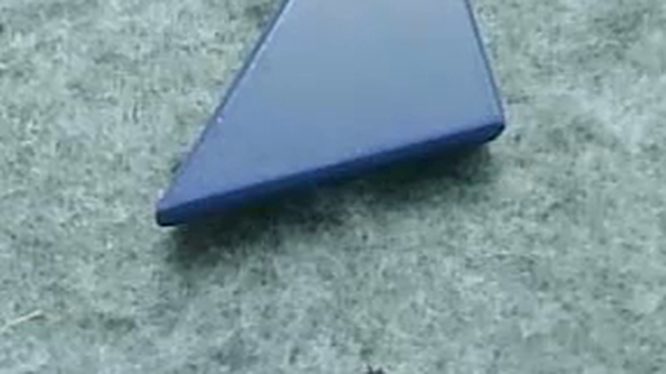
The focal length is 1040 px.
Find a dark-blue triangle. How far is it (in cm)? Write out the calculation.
Location: (364, 77)
Opposite edges: (275, 15), (483, 142)
Apparent span = √((483 − 275)² + (142 − 15)²) = 244 px
Physical span ≈ 3.2 cm
Distance from the camera = focal length × physical span / apparent span = 1040 × 3.2 / 244 = 13.6 cm
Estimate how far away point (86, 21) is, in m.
0.148
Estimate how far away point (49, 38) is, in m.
0.148
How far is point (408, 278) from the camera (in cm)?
14.0
